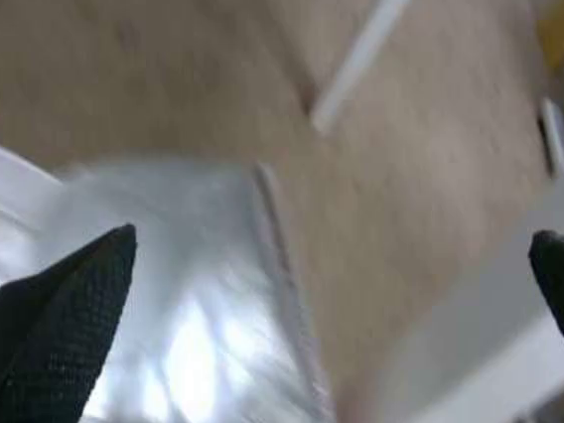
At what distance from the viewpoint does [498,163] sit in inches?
41.41

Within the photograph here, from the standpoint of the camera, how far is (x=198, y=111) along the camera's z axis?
663 millimetres

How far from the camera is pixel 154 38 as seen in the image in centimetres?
68.5

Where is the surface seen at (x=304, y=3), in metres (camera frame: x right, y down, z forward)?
(0.043, -0.300, 0.931)

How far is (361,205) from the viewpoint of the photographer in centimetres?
74.7

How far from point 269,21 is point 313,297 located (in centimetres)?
41.2

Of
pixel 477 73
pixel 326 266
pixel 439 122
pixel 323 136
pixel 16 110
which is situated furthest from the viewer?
pixel 477 73

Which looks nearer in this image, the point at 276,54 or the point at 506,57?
the point at 276,54

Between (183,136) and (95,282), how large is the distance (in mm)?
550

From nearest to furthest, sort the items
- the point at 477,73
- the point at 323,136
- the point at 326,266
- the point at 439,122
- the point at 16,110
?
the point at 16,110
the point at 326,266
the point at 323,136
the point at 439,122
the point at 477,73

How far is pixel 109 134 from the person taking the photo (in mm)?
573

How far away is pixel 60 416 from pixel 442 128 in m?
0.991

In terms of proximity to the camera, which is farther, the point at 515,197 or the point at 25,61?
the point at 515,197

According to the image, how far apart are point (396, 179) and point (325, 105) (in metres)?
0.170

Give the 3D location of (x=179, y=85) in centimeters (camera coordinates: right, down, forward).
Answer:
(-14.2, -13.0, 66.9)

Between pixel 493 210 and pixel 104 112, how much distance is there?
73.4cm

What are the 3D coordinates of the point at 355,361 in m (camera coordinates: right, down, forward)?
(0.090, 0.139, 0.588)

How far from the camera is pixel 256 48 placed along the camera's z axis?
31.25 inches

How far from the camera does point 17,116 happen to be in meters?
0.523

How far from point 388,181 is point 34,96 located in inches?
20.95

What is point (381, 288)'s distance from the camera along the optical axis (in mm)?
677

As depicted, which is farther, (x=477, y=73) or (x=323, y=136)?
(x=477, y=73)

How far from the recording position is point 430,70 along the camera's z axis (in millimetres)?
1082
